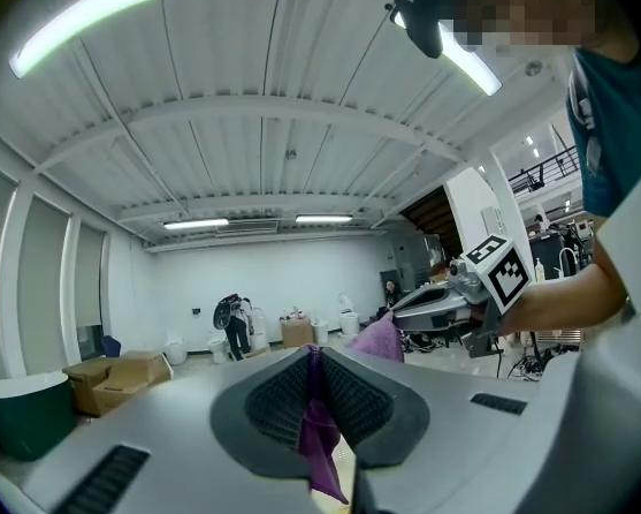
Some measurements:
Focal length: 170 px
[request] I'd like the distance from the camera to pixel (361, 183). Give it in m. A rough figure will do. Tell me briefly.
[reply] The estimated depth of pixel (361, 183) from the camera is 3.1 metres.
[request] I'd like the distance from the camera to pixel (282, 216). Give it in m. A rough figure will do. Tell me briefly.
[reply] The estimated depth of pixel (282, 216) from the camera is 3.9 metres.
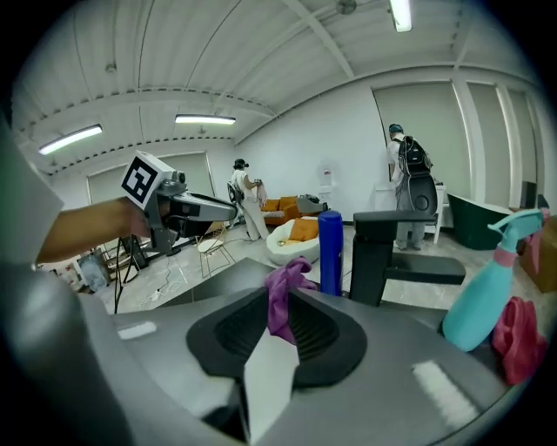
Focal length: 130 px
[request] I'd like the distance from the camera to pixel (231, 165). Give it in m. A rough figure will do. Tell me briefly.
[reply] The estimated depth of pixel (231, 165) from the camera is 4.1 metres.
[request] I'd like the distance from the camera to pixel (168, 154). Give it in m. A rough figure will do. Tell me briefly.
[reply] The estimated depth of pixel (168, 154) from the camera is 2.8 metres.
